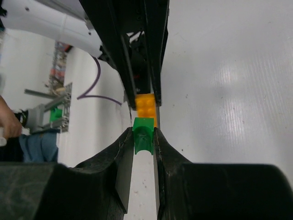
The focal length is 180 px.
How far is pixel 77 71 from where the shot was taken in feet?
2.802

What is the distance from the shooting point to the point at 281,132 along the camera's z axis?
0.290 metres

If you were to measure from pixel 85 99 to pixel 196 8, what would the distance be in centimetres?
53.7

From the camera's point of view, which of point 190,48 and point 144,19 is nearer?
point 144,19

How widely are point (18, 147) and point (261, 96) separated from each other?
1.150 metres

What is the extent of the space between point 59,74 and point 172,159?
2139 millimetres

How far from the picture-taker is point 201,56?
1.371ft

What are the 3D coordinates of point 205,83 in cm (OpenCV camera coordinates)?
(12.3, -5.7, 39.8)

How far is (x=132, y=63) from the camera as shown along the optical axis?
0.517 meters

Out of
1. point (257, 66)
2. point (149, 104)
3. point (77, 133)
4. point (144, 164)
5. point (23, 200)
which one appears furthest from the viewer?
point (77, 133)

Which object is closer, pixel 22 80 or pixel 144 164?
pixel 144 164

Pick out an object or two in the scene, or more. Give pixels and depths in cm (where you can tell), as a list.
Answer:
- green brick (144, 134)
- orange brick (146, 105): 14.9 cm

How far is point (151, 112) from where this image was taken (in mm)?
151

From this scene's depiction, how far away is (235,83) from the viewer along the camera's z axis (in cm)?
35.5

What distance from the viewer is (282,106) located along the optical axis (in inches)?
11.66

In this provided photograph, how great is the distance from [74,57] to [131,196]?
0.956 m

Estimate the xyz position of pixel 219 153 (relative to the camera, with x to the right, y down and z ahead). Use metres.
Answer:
(0.135, 0.087, 0.350)

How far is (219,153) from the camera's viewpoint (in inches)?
13.75
